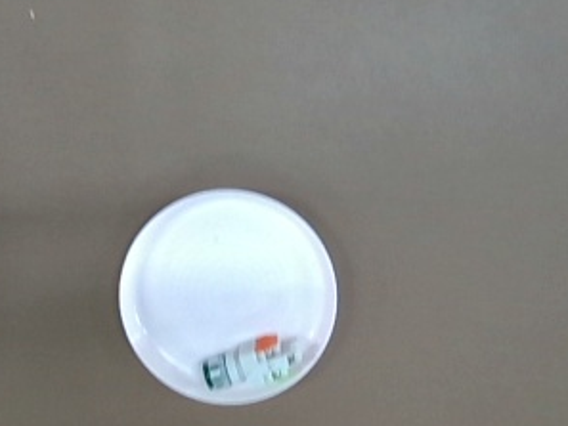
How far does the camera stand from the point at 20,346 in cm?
65.3

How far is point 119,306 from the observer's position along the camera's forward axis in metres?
0.63

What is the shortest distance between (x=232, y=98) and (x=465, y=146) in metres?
0.20

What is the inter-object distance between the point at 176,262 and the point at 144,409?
138 mm

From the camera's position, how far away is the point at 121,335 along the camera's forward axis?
0.65 m

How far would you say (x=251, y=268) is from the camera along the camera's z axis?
63.9cm

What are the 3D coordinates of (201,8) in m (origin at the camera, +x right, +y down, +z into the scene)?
(-0.069, -0.172, 0.613)

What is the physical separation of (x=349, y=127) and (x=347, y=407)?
0.25 meters

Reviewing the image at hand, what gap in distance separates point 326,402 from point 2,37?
0.42 m

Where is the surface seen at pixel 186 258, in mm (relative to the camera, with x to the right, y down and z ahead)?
(-84, 39, 637)

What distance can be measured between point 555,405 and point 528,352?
0.05 meters

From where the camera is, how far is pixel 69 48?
0.62 meters

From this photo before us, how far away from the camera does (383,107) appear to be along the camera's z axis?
2.047 feet

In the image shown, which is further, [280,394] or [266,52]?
[280,394]

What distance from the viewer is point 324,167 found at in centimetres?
63.1

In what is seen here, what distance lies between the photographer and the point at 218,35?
61.6 cm

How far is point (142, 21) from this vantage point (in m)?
0.61

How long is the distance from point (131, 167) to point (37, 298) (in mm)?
145

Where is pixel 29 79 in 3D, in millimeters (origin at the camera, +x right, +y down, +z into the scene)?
(-218, -115, 622)
